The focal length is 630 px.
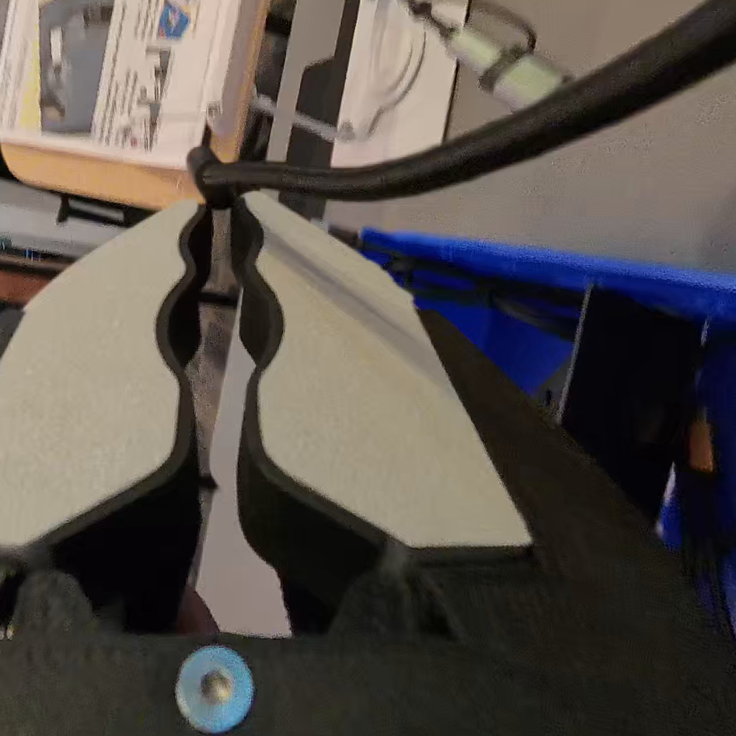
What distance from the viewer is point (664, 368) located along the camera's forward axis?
0.326 meters

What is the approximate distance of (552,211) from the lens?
40.6 centimetres

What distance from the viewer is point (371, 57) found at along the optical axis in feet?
1.844

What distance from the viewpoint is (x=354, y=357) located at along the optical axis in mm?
89

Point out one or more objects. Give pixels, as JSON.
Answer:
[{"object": "black braided USB cable", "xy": [685, 25]}]

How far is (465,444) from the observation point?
0.266 ft

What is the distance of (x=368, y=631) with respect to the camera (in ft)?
0.205

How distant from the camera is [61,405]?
2.90 inches
